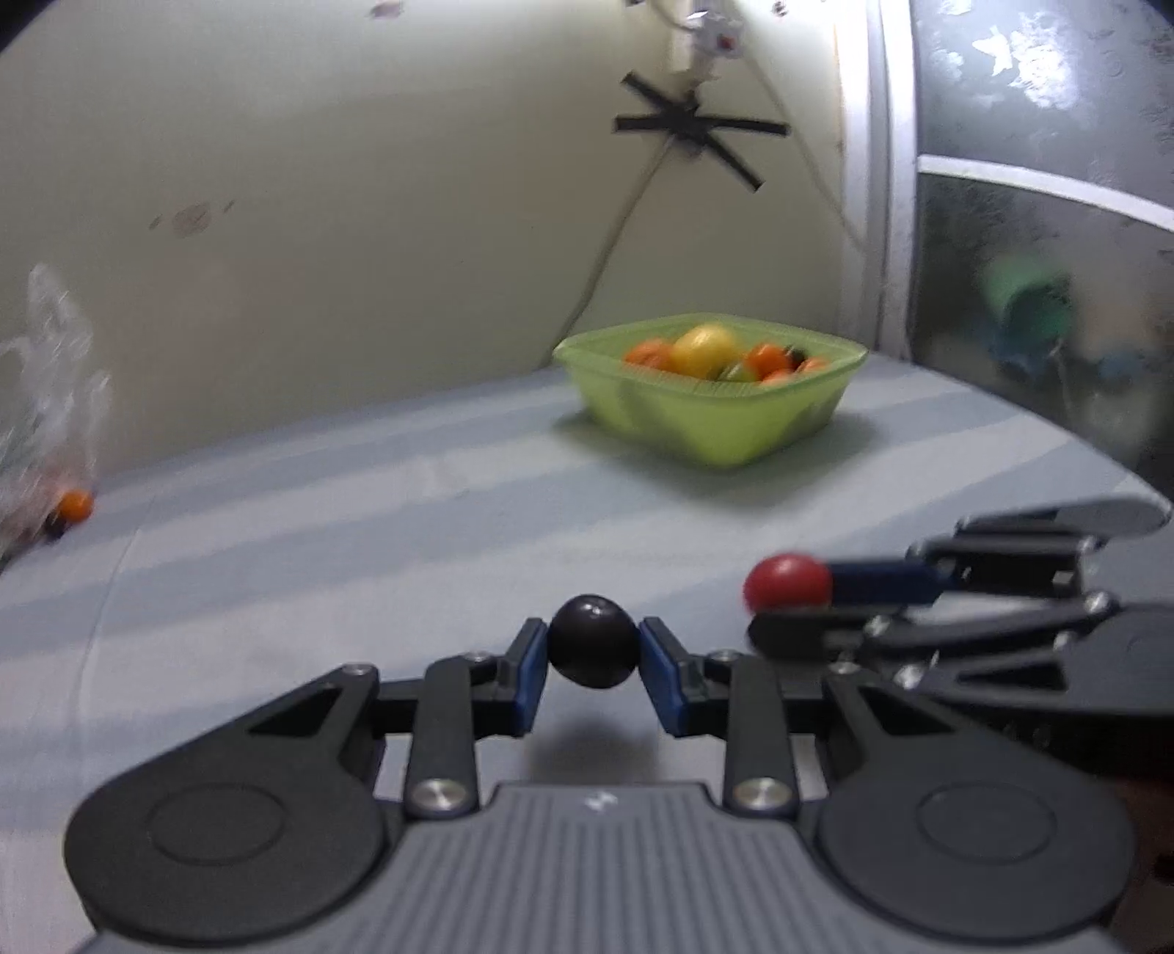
<question>Starting from the centre of the picture, which direction leads toward the red fruit near x=787, y=582, right or left?</question>
<answer>Right</answer>
<question>Counting pixel columns from the left edge, does the red fruit near x=787, y=582 come after the middle column?</question>
<answer>Yes</answer>
